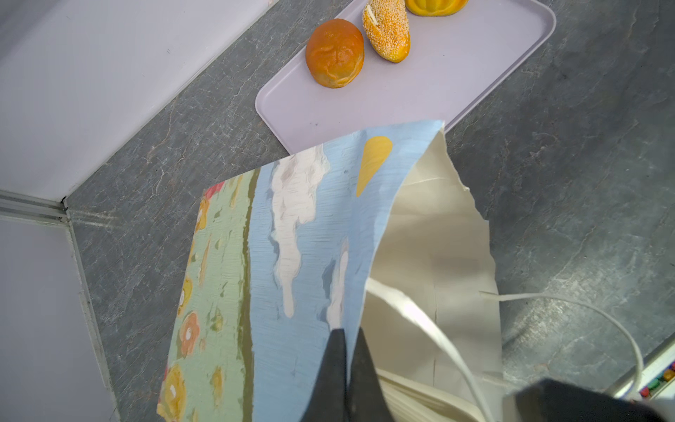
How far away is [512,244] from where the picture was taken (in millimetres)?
274

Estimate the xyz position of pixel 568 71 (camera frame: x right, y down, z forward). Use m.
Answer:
(0.290, -0.164, 0.302)

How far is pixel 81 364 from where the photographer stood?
15.82 inches

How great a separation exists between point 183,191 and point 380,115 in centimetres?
35.2

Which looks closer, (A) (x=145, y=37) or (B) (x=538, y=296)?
(B) (x=538, y=296)

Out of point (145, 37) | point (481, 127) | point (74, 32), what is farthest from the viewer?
point (145, 37)

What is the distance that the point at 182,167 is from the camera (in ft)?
1.393

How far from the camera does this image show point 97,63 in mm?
400

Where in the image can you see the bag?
[292,237]

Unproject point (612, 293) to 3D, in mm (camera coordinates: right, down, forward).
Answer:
(278, 82, 242)

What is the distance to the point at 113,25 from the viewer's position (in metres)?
0.381

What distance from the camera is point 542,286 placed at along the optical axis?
0.847 ft

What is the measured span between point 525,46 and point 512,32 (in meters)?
0.029

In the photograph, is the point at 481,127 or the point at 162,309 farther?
the point at 162,309

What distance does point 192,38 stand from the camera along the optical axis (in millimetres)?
454

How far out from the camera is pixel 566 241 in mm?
262

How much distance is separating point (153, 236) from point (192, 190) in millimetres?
99

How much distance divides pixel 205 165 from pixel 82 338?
36.9cm
